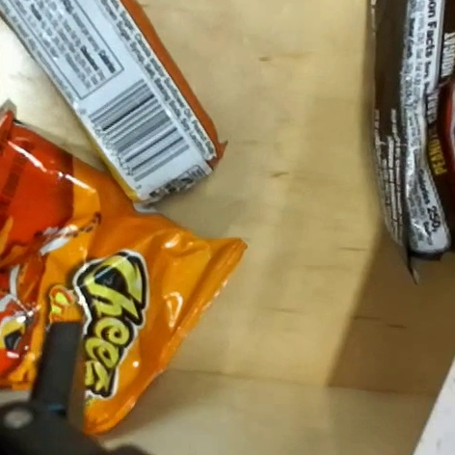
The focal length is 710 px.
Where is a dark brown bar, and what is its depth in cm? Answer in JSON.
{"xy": [420, 99], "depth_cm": 25.2}
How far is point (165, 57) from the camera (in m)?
0.248
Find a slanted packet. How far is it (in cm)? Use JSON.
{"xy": [97, 61], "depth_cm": 24.3}
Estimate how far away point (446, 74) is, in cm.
24.9
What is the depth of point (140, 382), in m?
0.278
